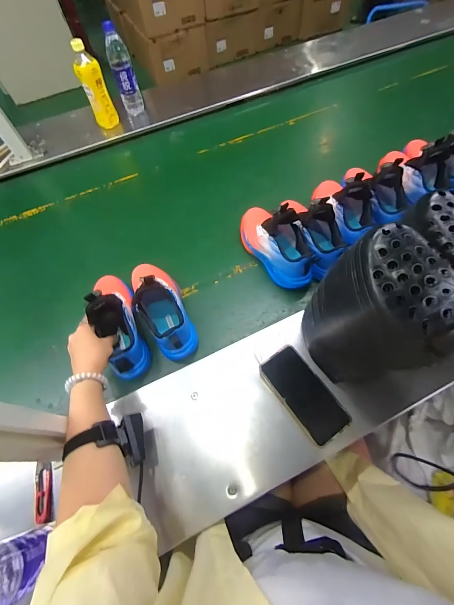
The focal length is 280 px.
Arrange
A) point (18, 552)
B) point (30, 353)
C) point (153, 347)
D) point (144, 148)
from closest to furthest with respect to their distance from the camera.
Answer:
1. point (18, 552)
2. point (153, 347)
3. point (30, 353)
4. point (144, 148)

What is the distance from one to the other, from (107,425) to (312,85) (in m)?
1.27

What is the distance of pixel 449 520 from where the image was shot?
0.30 meters

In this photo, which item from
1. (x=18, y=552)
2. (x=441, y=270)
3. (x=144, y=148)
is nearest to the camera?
(x=441, y=270)

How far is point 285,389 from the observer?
0.48 meters

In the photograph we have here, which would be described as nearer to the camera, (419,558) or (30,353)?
(419,558)

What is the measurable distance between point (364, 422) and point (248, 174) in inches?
34.66

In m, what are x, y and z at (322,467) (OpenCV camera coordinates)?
(0.197, 0.342, 0.580)

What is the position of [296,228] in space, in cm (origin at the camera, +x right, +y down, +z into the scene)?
(14.7, -15.7, 59.7)

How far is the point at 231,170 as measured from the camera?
1023mm

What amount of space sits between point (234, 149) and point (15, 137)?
0.68 m

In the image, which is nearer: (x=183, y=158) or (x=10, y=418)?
(x=10, y=418)

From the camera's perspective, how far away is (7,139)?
831mm

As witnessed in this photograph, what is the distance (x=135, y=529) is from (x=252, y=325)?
381mm

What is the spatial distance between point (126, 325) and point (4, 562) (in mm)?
321

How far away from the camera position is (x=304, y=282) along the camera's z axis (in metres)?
0.59

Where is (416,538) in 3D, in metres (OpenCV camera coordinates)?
(0.228, 0.284, 0.338)

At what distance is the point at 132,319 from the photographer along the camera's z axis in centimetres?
53.3

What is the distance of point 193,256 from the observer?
3.598 feet

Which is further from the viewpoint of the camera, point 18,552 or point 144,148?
point 144,148

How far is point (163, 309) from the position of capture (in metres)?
0.57

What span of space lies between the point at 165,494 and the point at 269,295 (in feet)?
1.39

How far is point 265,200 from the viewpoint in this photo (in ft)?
3.42
